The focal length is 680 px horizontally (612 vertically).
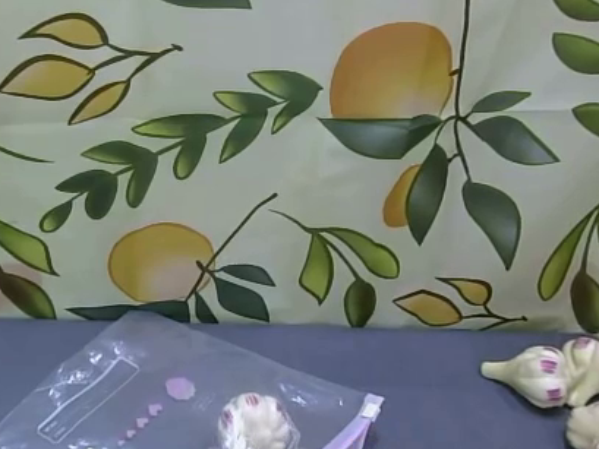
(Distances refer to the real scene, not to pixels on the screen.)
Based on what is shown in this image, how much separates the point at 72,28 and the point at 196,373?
15.12 inches

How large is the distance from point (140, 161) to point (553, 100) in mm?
375

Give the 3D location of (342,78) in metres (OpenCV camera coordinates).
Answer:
(0.035, -0.138, 0.579)

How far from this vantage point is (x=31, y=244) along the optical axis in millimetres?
655

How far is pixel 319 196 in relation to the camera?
0.66m

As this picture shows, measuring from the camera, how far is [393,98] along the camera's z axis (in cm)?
58.3

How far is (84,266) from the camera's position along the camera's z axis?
2.255 feet

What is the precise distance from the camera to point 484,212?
70.8 cm

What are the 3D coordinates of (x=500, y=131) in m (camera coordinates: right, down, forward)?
(0.180, -0.096, 0.654)

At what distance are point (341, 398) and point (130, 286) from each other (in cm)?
25.0

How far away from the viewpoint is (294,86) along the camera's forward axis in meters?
0.58

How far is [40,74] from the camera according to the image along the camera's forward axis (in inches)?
20.60

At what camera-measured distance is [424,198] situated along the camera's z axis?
2.241 feet

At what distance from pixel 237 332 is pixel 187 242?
0.13 meters

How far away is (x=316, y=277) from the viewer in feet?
2.40

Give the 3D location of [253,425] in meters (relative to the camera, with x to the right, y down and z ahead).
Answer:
(-0.040, 0.184, 0.580)
